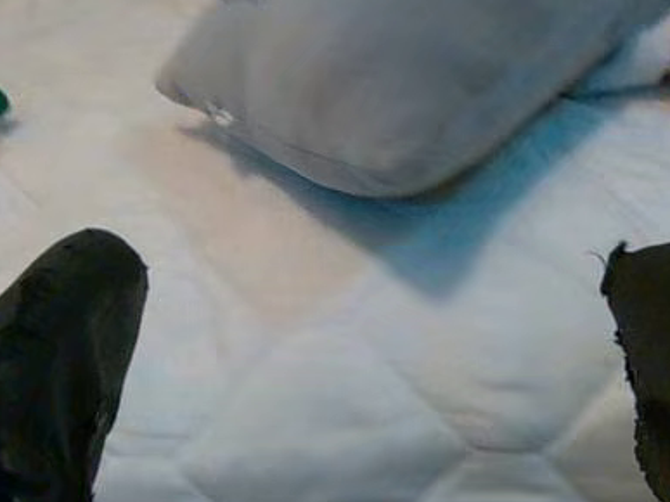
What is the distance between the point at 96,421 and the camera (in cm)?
7.9

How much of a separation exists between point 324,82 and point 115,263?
0.850ft

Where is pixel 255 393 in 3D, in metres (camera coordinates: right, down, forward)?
(-0.041, 0.073, 0.363)

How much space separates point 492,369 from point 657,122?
20.4cm

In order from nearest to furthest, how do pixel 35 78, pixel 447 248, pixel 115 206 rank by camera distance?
pixel 447 248 → pixel 115 206 → pixel 35 78

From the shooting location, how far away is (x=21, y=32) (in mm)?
778

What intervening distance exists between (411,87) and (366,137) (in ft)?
0.11

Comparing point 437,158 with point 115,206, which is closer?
point 437,158

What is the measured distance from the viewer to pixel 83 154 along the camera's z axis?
1.751 feet

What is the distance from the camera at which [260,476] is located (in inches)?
13.85

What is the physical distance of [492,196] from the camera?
0.41 m

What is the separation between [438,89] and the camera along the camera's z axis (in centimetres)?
32.6

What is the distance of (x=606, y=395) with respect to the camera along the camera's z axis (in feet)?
1.12

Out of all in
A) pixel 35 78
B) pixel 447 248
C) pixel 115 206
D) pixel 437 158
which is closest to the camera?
pixel 437 158

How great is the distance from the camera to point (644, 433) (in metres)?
0.09

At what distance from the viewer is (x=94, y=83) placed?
632mm

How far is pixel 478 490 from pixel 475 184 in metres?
0.17

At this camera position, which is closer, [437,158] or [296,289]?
[437,158]

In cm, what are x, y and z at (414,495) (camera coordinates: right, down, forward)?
(3.8, 11.9, 34.8)

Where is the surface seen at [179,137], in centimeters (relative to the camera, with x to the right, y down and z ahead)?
(-11.9, -8.5, 52.8)

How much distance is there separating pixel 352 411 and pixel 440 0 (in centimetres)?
20.7

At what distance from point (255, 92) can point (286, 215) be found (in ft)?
0.27

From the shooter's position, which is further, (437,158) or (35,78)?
(35,78)
